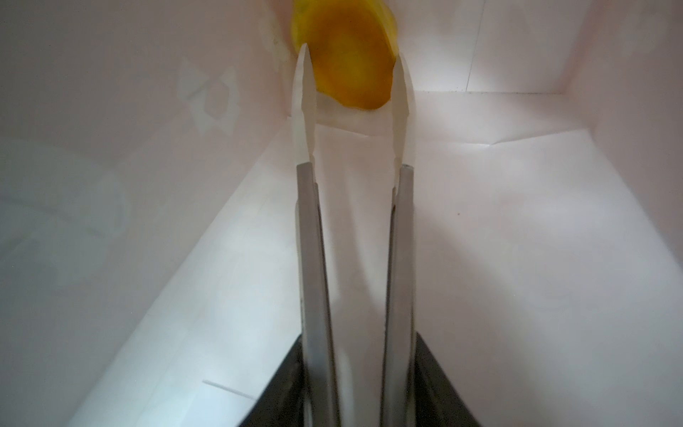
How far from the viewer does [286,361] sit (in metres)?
0.074

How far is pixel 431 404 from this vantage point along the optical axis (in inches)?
2.39

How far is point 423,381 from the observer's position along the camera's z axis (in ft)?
0.220

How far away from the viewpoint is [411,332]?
78 millimetres

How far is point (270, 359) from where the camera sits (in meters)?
0.153

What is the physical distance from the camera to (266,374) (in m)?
0.150

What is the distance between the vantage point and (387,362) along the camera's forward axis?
0.259ft

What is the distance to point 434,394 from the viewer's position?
2.43 inches

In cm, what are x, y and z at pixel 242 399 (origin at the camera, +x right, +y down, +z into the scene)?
(-7.0, 10.9, 14.5)

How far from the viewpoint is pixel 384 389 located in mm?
80
